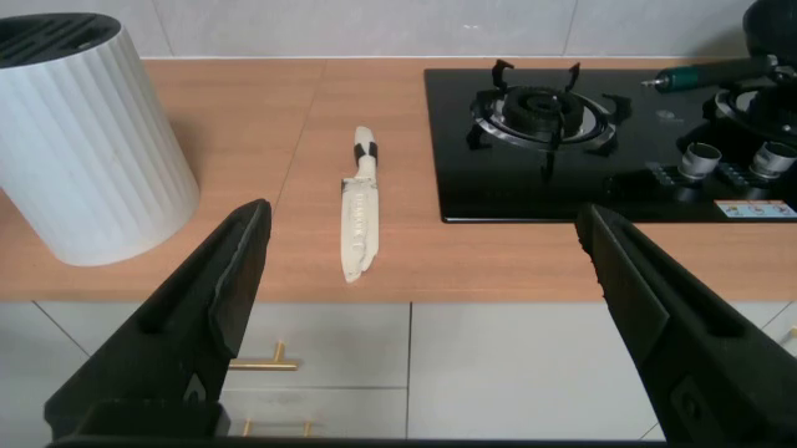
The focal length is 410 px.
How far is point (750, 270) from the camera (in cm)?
41.7
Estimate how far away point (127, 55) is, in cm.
35.1
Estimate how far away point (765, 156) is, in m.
0.505
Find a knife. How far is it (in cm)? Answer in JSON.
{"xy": [358, 187], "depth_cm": 49.0}
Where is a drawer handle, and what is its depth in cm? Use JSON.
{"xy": [278, 365], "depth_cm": 48.6}
